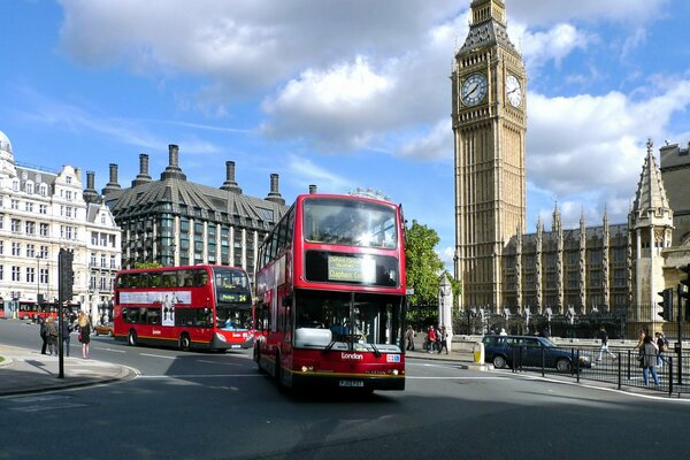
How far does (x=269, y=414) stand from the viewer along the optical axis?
1218cm

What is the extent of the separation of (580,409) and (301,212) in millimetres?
6885

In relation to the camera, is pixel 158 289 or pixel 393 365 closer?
pixel 393 365

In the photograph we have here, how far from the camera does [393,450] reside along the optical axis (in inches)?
356

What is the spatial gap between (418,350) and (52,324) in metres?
21.7

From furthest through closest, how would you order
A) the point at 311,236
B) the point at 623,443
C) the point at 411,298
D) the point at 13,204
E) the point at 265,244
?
the point at 13,204
the point at 411,298
the point at 265,244
the point at 311,236
the point at 623,443

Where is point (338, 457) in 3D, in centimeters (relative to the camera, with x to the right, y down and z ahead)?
(-8, 281, 855)

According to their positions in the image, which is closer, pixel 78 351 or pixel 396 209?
pixel 396 209

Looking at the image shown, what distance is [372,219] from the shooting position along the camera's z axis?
1441 centimetres

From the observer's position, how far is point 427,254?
62625 millimetres

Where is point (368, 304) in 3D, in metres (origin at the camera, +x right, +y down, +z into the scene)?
(0.48, 1.52, 14.12)

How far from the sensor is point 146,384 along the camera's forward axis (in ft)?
57.0

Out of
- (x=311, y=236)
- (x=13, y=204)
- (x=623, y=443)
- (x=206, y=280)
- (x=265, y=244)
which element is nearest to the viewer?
(x=623, y=443)

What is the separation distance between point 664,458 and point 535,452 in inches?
63.2

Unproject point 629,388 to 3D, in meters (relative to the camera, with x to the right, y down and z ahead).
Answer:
(8.36, 4.64, 20.28)

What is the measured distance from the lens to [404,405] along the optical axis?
13789 mm

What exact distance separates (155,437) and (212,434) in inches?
31.4

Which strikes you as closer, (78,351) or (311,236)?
(311,236)

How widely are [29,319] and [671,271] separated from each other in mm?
62311

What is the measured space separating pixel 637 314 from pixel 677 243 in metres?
35.9

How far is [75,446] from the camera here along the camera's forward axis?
9141 mm

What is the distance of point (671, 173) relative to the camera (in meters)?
75.7

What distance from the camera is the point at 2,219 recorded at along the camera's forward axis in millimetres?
77438
